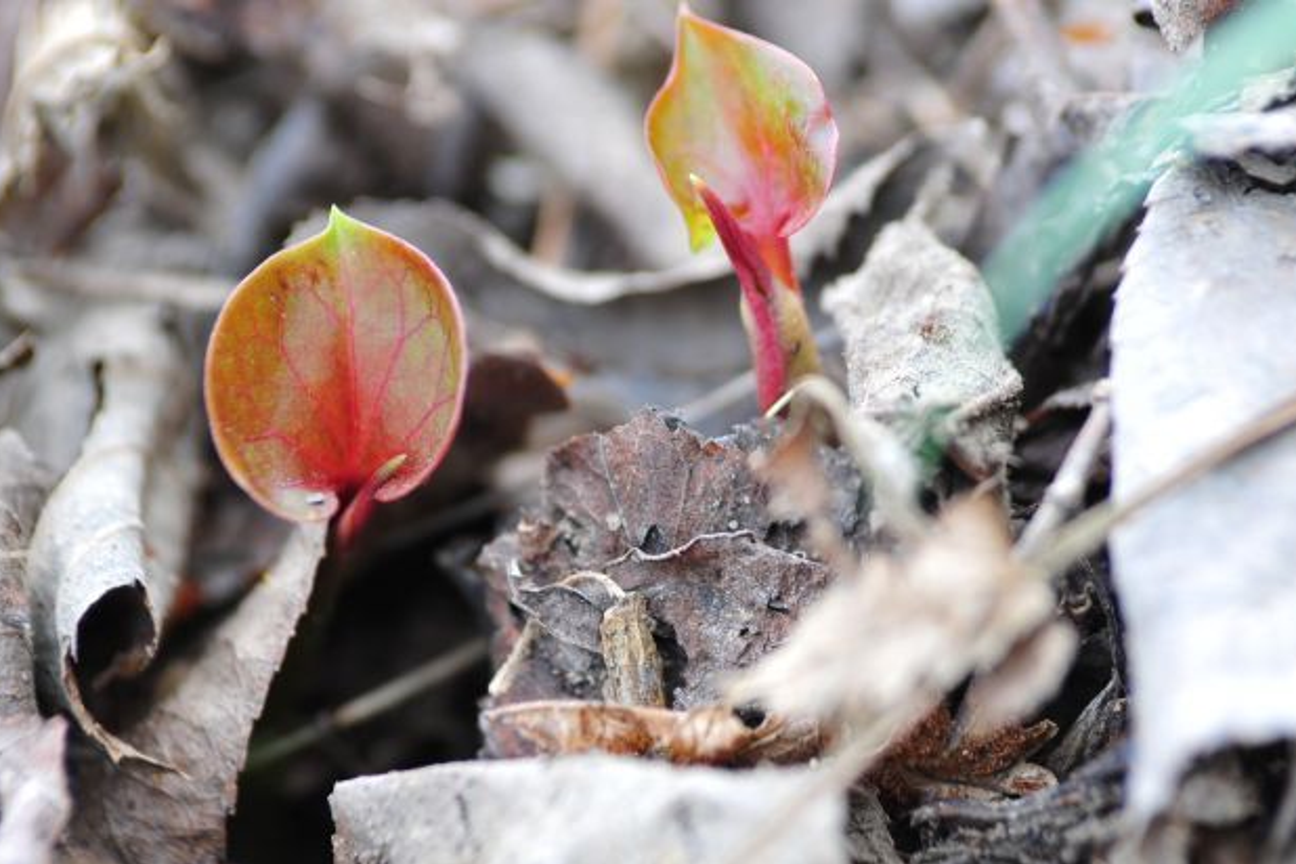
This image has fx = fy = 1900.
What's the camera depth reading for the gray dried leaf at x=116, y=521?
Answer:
4.9 inches
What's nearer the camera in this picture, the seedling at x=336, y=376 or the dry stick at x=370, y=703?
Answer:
the seedling
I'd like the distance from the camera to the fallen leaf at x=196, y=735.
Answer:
4.7 inches
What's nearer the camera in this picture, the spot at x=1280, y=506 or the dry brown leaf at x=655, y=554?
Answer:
the spot at x=1280, y=506
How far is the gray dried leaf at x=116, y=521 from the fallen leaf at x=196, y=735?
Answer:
0.6 inches
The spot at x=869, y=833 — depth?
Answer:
4.1 inches
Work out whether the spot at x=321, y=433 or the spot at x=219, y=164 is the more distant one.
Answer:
the spot at x=219, y=164
